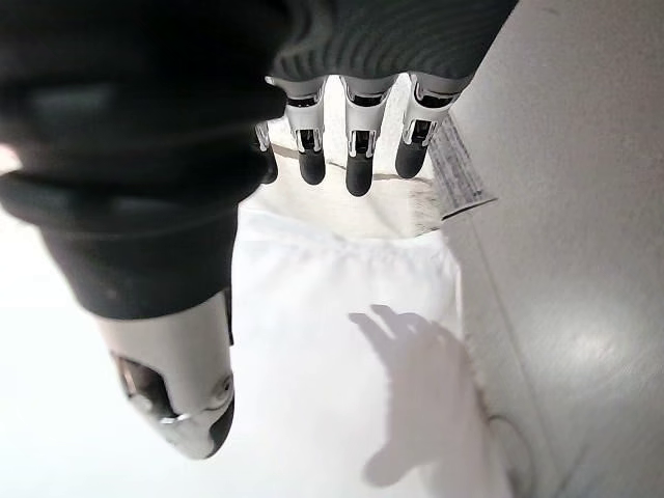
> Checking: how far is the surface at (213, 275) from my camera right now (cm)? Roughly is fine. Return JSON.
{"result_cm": 7}
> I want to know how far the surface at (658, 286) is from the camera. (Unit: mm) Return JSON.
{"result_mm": 269}
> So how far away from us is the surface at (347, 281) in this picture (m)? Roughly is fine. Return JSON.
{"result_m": 0.37}
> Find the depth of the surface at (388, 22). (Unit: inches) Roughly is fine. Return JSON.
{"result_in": 3}
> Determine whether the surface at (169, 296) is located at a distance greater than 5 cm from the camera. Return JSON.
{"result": true}
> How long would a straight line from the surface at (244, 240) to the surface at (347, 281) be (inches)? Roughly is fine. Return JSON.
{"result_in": 5}
